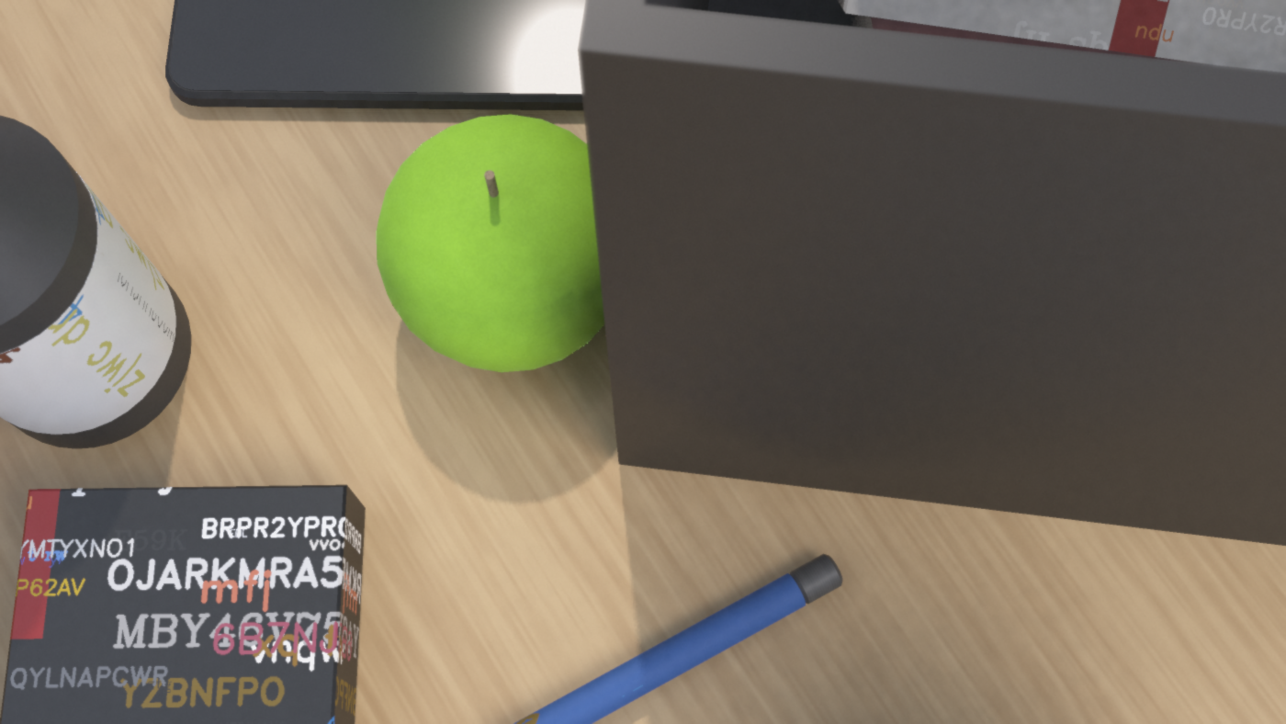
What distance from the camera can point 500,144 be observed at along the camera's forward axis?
0.38 metres

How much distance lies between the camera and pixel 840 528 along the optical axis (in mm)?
410

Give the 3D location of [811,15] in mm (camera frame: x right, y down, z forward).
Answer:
(51, -106, 458)

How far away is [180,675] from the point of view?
372 millimetres

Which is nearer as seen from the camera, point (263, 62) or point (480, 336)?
point (480, 336)

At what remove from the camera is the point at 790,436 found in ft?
1.21

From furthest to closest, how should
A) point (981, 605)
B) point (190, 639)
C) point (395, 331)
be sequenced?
point (395, 331), point (981, 605), point (190, 639)

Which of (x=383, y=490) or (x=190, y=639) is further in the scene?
(x=383, y=490)

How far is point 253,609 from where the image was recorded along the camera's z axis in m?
0.38

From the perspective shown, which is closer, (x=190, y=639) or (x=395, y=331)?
(x=190, y=639)

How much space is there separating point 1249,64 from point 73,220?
0.30m

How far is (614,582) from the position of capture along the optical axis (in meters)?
0.41

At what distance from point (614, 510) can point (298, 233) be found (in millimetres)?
125

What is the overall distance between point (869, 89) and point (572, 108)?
0.824ft

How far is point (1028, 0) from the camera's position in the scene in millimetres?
389

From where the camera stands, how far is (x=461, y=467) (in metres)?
0.42

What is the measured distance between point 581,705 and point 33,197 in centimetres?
18.1

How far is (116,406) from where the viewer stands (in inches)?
15.80

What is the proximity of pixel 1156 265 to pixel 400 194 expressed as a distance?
202mm

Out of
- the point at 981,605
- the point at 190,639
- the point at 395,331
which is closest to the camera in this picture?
the point at 190,639

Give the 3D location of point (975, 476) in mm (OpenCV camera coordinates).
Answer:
(85, 29, 381)

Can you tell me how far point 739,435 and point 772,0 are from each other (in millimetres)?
156

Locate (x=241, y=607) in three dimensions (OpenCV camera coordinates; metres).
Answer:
(-0.101, 0.062, 0.377)
